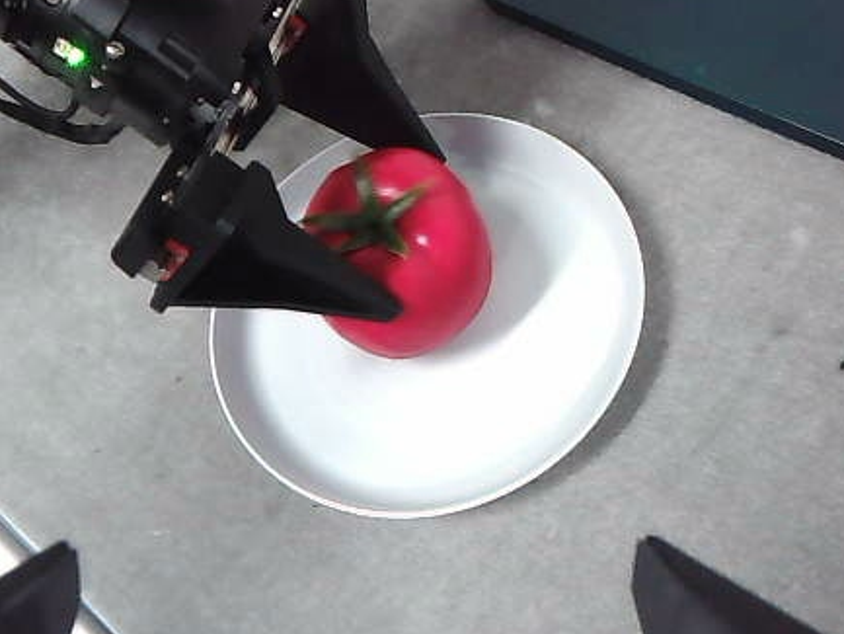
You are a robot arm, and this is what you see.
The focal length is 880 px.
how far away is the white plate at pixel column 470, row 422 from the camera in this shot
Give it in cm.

35.5 cm

